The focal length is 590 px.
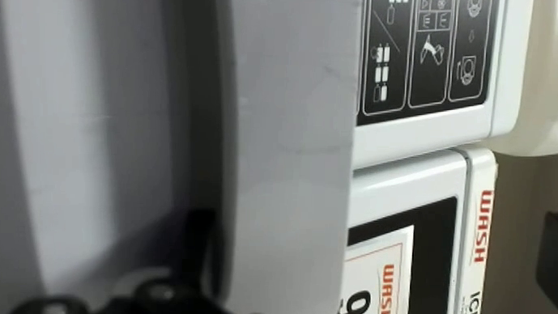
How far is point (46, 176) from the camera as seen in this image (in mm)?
123

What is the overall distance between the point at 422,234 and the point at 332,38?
303 millimetres

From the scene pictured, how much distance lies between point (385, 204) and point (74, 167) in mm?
292

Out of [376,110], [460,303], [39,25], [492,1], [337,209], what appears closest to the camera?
[39,25]

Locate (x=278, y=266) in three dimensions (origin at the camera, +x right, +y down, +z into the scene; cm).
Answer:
(0.0, 3.0, 16.0)

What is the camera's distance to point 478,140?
1.374ft

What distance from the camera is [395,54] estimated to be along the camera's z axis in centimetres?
34.3

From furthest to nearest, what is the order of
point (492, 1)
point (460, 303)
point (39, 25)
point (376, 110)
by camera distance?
point (460, 303) → point (492, 1) → point (376, 110) → point (39, 25)

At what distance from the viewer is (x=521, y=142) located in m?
0.472

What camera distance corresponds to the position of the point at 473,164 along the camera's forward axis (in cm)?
44.7

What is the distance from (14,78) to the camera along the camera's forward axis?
11.4 centimetres

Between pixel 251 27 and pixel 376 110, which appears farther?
pixel 376 110

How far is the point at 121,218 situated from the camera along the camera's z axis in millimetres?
139

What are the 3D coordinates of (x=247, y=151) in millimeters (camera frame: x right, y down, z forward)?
(-8, -1, 144)

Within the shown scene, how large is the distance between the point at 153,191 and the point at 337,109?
52 mm

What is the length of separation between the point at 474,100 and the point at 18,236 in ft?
1.115

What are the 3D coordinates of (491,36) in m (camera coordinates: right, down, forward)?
(0.139, -0.080, 0.395)

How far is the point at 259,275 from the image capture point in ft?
0.512

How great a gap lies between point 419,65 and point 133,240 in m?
0.258

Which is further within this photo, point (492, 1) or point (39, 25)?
point (492, 1)

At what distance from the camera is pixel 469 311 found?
489mm

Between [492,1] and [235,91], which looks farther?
[492,1]
